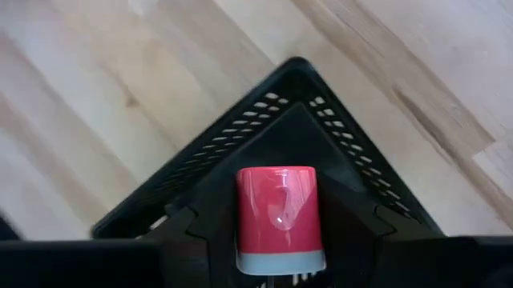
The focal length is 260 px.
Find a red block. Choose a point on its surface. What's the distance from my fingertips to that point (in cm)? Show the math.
Where the fingertips would meet: at (280, 187), depth ≈ 10.9 cm
Red block: at (277, 199), depth ≈ 8.6 cm
Ahead = object depth - fingertip depth = 8.6 - 10.9 = -2.3 cm
Right of the fingertips ≈ -0.3 cm
Down from the fingertips ≈ 0.0 cm
Distance = √(ahead² + right² + down²) = √((-2.3)² + (-0.3)² + 0.0²) = 2.3 cm
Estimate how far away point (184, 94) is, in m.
0.183
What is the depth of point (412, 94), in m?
0.148
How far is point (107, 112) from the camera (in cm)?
20.2
